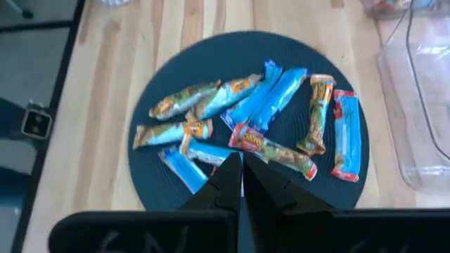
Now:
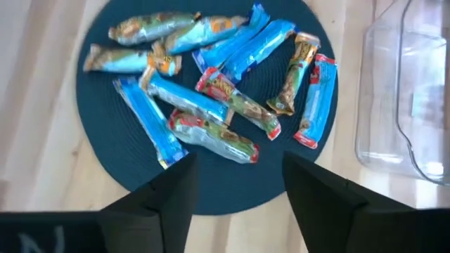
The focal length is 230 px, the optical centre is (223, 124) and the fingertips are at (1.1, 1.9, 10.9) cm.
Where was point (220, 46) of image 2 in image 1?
[243, 103]
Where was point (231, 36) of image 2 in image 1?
[251, 93]
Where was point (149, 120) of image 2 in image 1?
[193, 181]
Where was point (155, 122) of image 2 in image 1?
[198, 182]
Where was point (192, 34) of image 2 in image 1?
[217, 99]
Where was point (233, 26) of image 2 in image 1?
[251, 84]
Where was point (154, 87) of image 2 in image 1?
[193, 151]
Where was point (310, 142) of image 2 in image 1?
[350, 175]
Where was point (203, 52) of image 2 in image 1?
[230, 112]
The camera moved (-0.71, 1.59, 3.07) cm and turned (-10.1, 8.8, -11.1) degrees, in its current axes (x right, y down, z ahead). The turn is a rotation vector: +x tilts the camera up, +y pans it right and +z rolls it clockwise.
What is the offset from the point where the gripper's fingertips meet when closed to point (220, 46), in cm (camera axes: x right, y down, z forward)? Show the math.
Same point in image 1: (243, 103)
Lens distortion: small, but the parallax is too slight for a reliable depth
Depth: about 31.7 cm
Right of the camera = (x - centre x) * depth / focal length = (220 - 223) * 31.7 / 230 = -0.4 cm
Down from the camera = (y - centre y) * depth / focal length = (46 - 124) * 31.7 / 230 = -10.8 cm
From the fingertips = (right, down, depth) - fingertips = (-0.4, -10.8, 31.7) - (1.1, 1.9, 10.9) = (-1.5, -12.7, 20.8) cm
If I closed now, would that point be between the fingertips? no
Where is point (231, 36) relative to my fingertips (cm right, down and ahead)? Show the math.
Same point in image 1: (251, 93)
Lens distortion: small
With the camera's turn undone = (251, 93) rotated by (10.1, -8.8, 11.1) degrees = (226, 54)
Parallax in y = 54 - 36 = 18 px
Pixels from centre = 54 - 124 = -70 px
Depth = (focal length * move down - pixels from centre * move ahead) / parallax = (230 * 1.59 - (-70) * 3.07) / 18 = (365.7 - (-214.9)) / 18 = 580.6 / 18 = 32.3 cm
Right of the camera = (x - centre x) * depth / focal length = (231 - 223) * 32.3 / 230 = 1.1 cm
Down from the camera = (y - centre y) * depth / focal length = (36 - 124) * 32.3 / 230 = -12.4 cm
From the fingertips = (right, down, depth) - fingertips = (1.1, -12.4, 32.3) - (1.1, 1.9, 10.9) = (0.0, -14.3, 21.4) cm
If I closed now, would that point be between the fingertips? no
